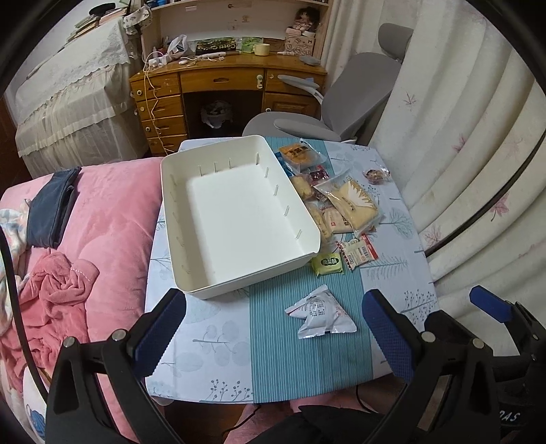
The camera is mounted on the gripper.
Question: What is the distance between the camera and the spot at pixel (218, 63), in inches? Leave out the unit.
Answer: 34

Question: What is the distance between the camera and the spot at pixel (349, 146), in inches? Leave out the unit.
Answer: 25

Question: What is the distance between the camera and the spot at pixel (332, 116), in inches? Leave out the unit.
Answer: 33

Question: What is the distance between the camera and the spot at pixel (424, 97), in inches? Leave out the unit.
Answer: 15

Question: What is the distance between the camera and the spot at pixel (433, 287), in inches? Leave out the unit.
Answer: 16

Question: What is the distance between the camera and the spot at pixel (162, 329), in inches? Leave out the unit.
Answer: 3

